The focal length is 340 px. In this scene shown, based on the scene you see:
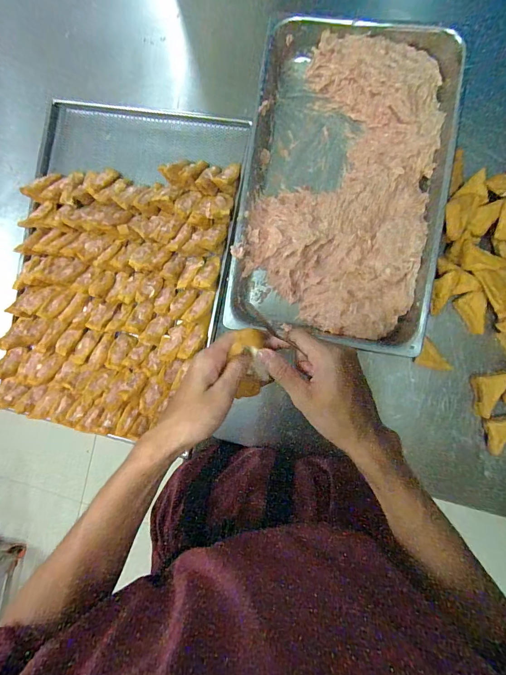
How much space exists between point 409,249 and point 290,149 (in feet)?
0.937

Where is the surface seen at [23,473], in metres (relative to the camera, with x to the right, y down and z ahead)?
(-1.303, 0.770, 1.951)

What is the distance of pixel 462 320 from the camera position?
59.0cm

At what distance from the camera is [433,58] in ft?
1.898

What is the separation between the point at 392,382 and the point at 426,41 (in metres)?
0.573

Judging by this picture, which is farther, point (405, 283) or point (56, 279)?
point (56, 279)

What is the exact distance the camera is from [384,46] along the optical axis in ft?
1.898

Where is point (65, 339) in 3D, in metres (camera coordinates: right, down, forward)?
(-0.361, 0.005, 0.662)

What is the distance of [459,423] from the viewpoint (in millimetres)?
599

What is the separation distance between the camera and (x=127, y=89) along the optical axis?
39.00 inches

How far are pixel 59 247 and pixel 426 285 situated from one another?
0.660 metres

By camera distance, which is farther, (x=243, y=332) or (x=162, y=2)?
(x=162, y=2)

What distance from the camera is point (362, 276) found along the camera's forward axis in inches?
22.85

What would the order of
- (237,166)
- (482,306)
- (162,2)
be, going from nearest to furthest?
1. (482,306)
2. (237,166)
3. (162,2)

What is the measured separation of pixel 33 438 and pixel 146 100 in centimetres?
191.0

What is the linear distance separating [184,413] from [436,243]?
479 mm

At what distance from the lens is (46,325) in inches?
27.04

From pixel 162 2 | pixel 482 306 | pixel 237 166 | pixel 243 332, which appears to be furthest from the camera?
pixel 162 2

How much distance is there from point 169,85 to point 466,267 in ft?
3.153

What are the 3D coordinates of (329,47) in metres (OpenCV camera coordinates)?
(0.130, -0.492, 0.585)

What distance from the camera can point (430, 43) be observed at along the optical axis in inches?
22.40

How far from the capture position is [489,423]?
0.583 metres

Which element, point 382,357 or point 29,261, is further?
point 29,261
